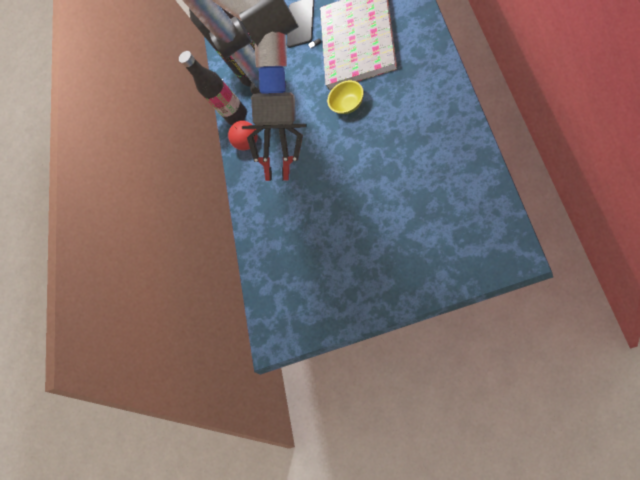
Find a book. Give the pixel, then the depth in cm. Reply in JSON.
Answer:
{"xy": [357, 40], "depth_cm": 145.4}

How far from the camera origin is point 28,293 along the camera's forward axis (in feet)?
8.71

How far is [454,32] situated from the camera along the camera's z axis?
2316 mm

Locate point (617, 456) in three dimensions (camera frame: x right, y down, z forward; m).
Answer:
(0.768, 0.559, 1.584)

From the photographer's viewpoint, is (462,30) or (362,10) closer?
(362,10)

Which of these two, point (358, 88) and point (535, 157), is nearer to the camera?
point (358, 88)

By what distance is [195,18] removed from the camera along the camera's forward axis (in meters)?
1.36

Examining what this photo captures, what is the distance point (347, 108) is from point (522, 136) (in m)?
0.88

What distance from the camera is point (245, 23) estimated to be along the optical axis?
933 mm

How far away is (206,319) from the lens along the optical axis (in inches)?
66.32

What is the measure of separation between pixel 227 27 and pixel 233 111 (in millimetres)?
238

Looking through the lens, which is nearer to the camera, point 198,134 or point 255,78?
point 255,78

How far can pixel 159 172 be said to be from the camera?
5.697 feet

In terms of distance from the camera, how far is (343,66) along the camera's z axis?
1.44m

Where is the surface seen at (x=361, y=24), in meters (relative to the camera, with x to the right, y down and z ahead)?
(0.099, -0.516, 1.469)

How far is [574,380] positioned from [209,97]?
1.23 metres

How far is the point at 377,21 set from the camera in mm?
1453

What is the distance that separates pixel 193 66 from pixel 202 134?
791mm

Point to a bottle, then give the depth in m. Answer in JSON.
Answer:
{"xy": [214, 90], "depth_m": 1.416}
